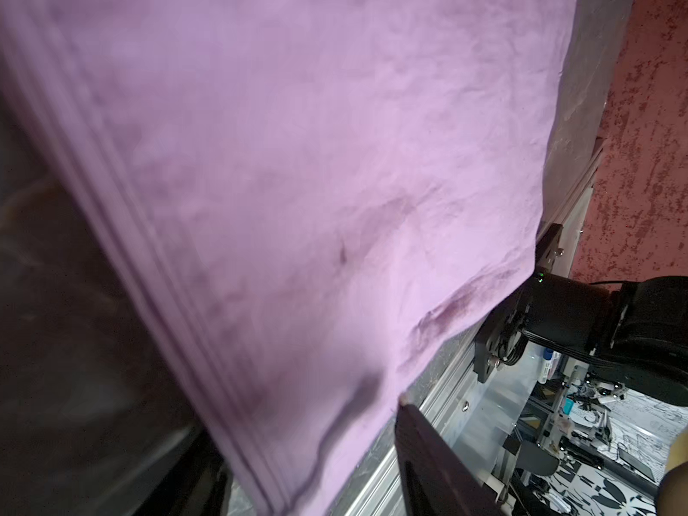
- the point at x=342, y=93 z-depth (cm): 6
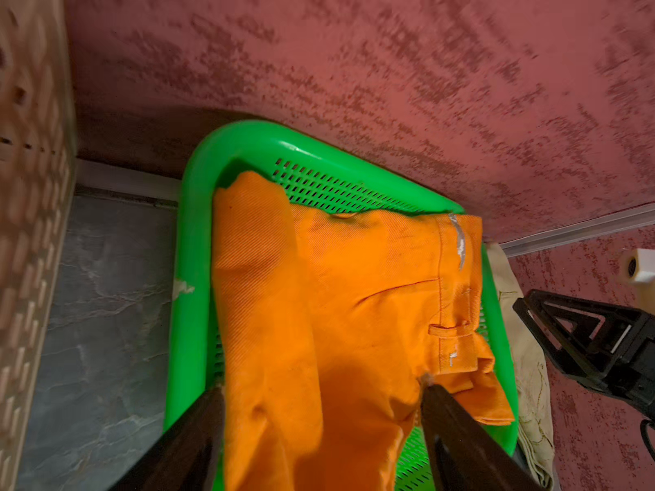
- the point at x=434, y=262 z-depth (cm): 32
